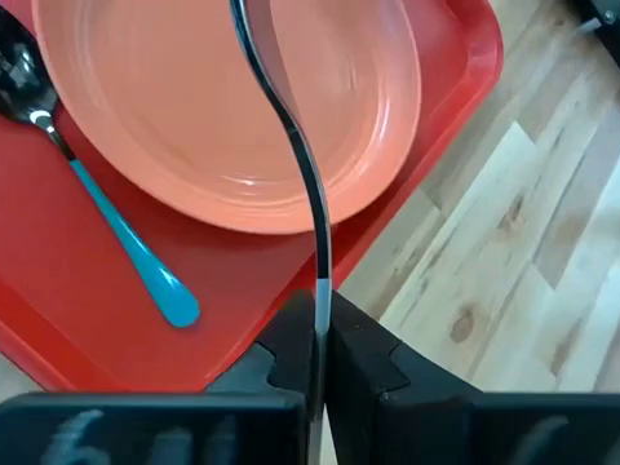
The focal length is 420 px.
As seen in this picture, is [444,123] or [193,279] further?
[444,123]

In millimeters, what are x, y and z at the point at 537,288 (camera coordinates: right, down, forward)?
(206, 51, 393)

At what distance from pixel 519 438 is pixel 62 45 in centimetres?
26.7

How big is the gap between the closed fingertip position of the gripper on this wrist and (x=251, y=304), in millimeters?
160

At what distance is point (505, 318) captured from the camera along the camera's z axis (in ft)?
1.207

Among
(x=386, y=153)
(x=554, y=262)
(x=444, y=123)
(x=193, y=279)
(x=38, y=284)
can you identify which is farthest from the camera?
(x=554, y=262)

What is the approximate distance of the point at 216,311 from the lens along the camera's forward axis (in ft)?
0.827

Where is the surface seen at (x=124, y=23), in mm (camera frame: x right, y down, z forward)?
(-114, -128, 248)

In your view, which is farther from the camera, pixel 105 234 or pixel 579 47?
pixel 579 47

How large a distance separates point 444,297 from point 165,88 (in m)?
0.257

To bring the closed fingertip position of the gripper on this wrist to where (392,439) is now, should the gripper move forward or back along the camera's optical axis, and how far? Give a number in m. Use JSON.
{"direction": "back", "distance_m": 0.054}

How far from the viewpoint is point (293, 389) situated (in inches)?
2.29

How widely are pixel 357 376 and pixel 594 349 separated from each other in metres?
0.445

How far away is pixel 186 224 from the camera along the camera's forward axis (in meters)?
0.253

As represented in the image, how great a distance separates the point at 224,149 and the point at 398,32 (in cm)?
16.0

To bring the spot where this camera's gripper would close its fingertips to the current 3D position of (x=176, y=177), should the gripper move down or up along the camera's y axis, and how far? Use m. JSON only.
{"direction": "up", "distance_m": 0.053}

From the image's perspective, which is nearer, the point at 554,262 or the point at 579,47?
the point at 554,262

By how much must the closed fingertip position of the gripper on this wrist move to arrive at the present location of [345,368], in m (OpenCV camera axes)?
(0.004, 0.004, -0.034)

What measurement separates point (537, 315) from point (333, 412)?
363 millimetres

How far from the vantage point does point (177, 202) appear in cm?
22.5

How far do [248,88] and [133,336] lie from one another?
175mm

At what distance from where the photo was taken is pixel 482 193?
381 mm

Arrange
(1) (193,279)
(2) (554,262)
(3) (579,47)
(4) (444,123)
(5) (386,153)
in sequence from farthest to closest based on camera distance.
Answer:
(3) (579,47) → (2) (554,262) → (4) (444,123) → (5) (386,153) → (1) (193,279)

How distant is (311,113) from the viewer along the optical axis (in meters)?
0.303

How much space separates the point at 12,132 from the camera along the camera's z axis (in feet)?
0.710

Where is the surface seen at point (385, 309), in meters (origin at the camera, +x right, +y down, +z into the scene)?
(0.055, 0.057, 0.312)

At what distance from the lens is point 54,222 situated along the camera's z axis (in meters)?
0.219
